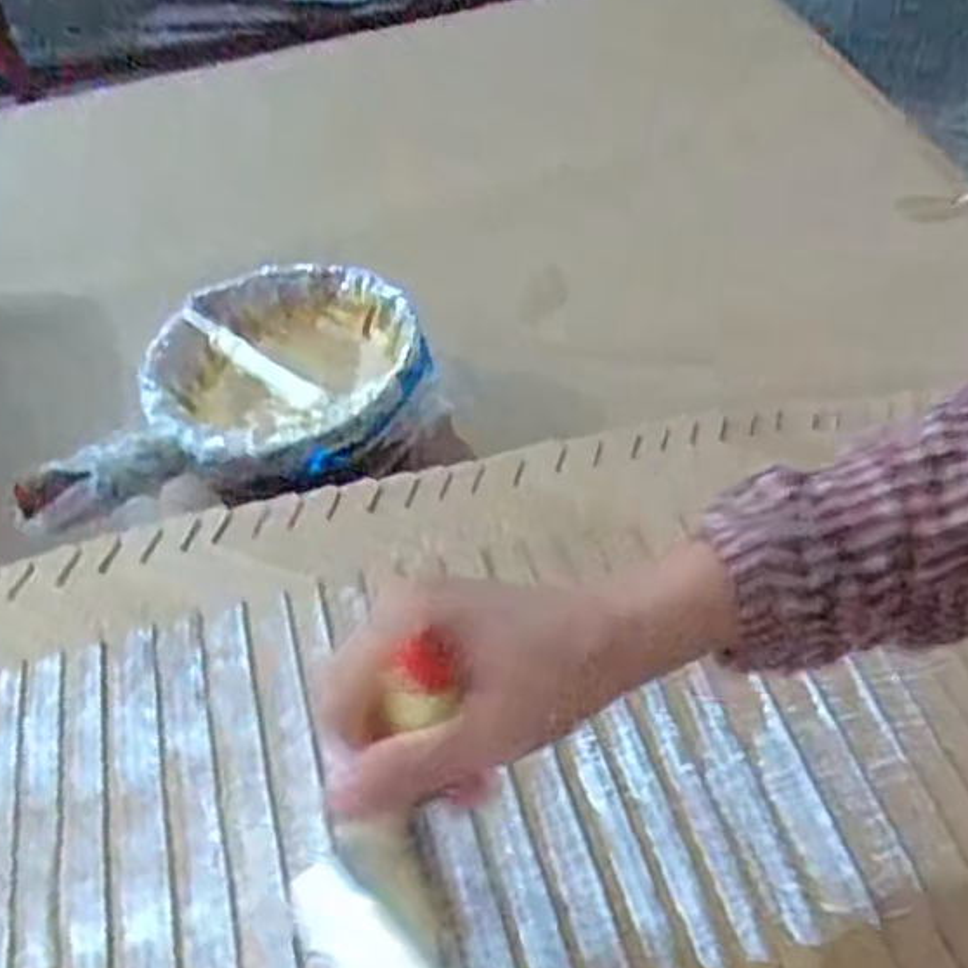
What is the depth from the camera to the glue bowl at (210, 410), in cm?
77.2
